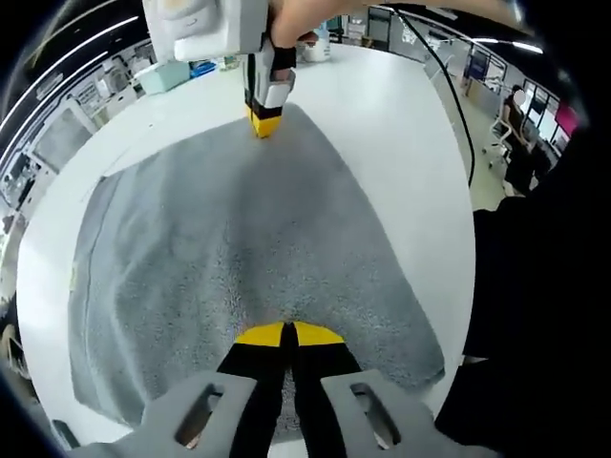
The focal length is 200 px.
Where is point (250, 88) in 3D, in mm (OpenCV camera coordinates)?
(-50, -157, 177)

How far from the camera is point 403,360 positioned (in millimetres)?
98

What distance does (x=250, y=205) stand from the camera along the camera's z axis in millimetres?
170

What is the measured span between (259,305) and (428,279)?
0.428 feet

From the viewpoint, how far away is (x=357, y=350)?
0.105 meters

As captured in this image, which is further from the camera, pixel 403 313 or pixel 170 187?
pixel 170 187

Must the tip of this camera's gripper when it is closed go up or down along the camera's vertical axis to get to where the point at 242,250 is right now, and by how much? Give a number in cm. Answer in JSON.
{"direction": "up", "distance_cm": 3.7}

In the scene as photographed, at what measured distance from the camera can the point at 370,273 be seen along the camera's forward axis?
137 millimetres

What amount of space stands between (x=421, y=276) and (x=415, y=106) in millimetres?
379

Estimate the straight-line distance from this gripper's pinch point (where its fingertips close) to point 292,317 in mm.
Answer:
5

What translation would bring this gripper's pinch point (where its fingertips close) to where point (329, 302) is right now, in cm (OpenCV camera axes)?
(2.5, -0.4, 0.3)

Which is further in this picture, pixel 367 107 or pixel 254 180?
pixel 367 107

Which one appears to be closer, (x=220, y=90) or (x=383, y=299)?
(x=383, y=299)

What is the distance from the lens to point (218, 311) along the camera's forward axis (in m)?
0.124

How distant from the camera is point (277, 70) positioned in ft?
0.434

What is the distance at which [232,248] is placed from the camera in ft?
0.491

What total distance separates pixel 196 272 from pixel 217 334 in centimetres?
5.0

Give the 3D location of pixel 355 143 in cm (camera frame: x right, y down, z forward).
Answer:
(7.2, -10.7, 22.1)

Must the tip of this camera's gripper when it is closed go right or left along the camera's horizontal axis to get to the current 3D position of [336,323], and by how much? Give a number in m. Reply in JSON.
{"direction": "right", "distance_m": 0.029}

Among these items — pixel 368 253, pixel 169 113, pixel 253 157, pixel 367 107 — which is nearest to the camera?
pixel 368 253

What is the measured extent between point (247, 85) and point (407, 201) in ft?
0.682

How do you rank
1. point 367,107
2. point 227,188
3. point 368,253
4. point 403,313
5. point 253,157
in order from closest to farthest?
1. point 403,313
2. point 368,253
3. point 227,188
4. point 253,157
5. point 367,107

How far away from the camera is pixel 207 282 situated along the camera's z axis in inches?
5.33

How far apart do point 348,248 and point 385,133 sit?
195mm

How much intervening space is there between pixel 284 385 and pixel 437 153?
1.039 ft

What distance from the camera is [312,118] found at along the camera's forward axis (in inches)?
10.14

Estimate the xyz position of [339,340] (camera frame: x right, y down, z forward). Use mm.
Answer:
(21, 52, 86)
